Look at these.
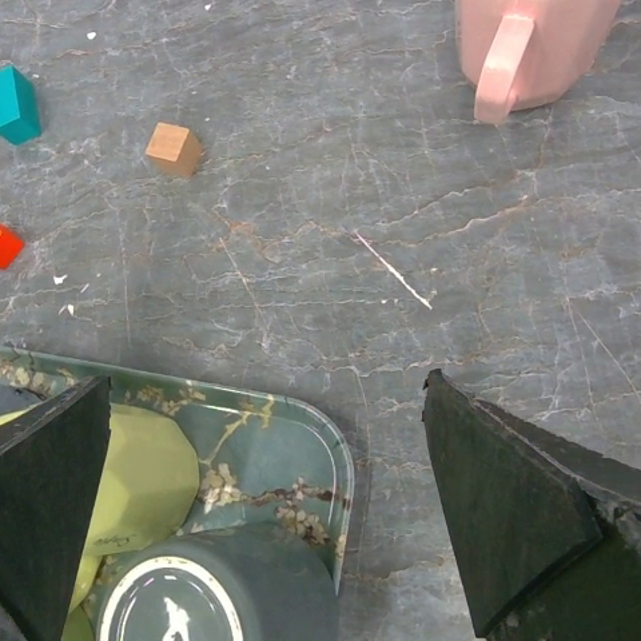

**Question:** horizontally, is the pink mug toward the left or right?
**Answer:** Right

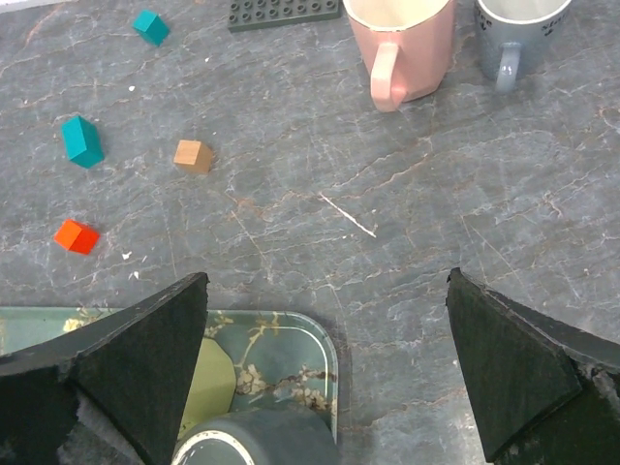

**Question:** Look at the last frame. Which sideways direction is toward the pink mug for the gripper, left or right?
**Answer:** Right

